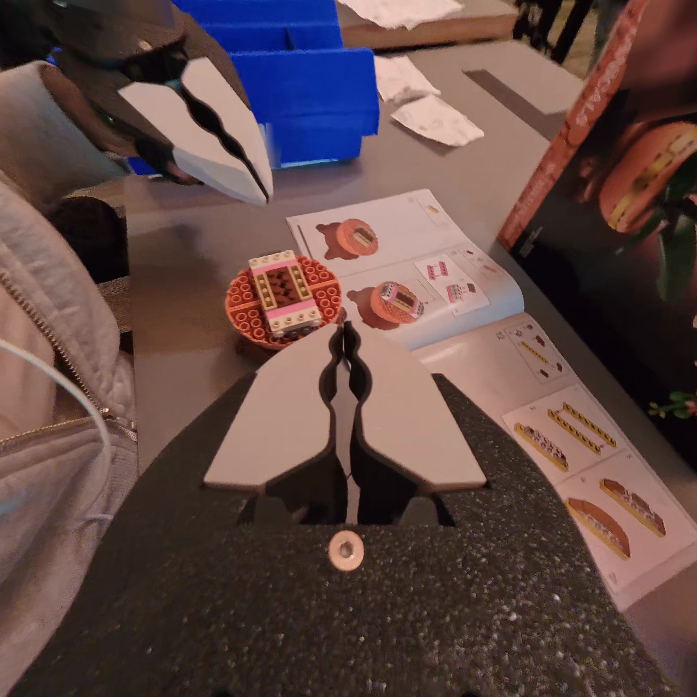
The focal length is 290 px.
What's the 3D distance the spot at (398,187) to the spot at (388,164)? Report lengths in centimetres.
5.0cm
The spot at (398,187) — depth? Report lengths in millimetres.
358mm
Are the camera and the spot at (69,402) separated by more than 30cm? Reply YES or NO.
NO
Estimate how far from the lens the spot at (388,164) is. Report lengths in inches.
15.0in
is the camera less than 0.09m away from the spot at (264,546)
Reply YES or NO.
YES
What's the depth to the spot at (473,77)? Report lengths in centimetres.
51.3cm
